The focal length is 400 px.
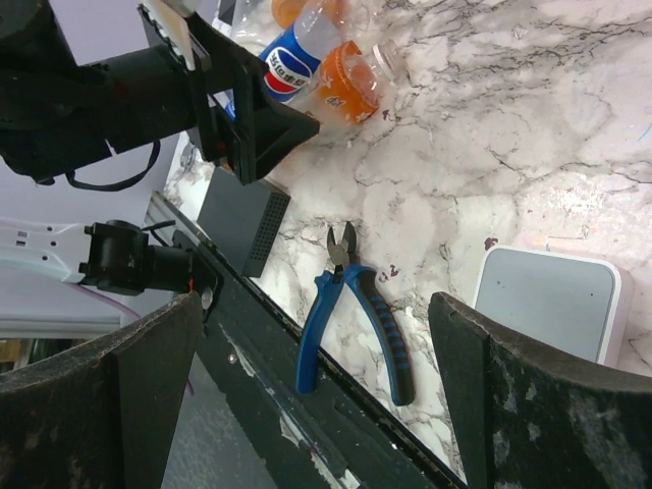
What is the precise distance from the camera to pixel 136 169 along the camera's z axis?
768 millimetres

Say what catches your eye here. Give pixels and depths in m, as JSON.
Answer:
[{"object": "white box", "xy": [550, 302], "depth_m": 0.200}]

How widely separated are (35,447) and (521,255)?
0.215m

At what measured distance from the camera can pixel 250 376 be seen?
0.432 metres

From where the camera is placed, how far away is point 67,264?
45.8cm

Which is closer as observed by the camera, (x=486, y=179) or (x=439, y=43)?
(x=486, y=179)

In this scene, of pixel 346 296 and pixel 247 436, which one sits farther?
pixel 247 436

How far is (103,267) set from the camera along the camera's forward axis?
478mm

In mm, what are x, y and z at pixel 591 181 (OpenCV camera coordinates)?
(142, -36, 214)

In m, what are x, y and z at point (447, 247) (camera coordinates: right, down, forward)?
(0.082, 0.000, 0.276)

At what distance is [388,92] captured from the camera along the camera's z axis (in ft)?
1.122

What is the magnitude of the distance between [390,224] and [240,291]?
23.6 centimetres

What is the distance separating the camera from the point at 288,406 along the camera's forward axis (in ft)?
1.237

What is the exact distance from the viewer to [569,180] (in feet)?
0.730

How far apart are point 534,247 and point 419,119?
13.8 cm

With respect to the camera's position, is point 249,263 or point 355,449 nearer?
point 355,449

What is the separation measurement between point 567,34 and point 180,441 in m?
0.599

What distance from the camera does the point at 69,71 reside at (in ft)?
0.667
